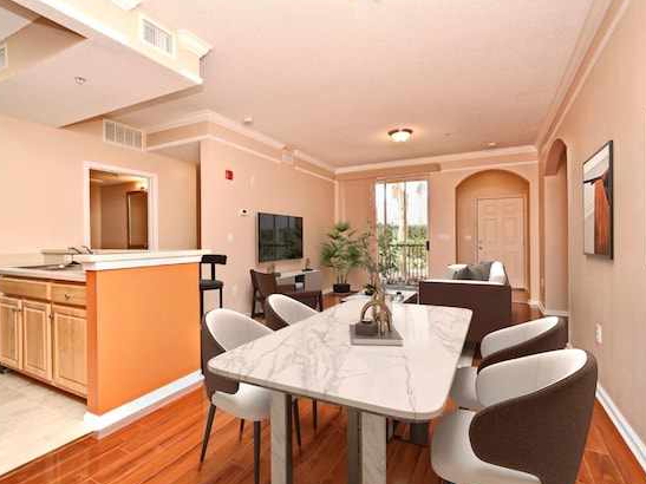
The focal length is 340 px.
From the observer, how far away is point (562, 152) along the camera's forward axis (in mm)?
4682

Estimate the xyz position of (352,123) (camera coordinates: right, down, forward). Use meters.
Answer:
(0.40, -1.66, 4.82)

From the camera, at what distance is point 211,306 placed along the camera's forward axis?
4.47m

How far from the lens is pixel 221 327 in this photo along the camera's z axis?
175cm

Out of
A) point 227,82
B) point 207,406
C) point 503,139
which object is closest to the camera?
point 207,406

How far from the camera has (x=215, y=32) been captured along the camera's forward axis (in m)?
2.66

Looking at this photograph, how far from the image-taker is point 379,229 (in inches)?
261

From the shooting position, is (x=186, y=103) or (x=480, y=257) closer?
(x=186, y=103)

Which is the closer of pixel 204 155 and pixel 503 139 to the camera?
pixel 204 155

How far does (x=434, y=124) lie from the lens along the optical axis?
494 cm

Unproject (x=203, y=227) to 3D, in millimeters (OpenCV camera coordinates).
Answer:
(-1551, -190, 4394)

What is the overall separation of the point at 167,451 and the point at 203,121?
3781 mm

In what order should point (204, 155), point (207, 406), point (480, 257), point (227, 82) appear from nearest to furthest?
point (207, 406) < point (227, 82) < point (204, 155) < point (480, 257)

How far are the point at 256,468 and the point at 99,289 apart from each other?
137cm

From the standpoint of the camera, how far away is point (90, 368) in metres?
2.08

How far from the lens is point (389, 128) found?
5.04 meters

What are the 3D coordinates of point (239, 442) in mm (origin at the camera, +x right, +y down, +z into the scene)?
(-494, 1171, 1992)

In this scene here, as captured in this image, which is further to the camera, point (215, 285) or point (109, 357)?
point (215, 285)

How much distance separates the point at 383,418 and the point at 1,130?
454 centimetres

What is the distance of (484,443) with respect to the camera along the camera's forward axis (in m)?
1.03

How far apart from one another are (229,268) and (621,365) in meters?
4.11

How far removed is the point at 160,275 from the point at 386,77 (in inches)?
111

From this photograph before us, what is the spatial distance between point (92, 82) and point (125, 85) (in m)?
0.25
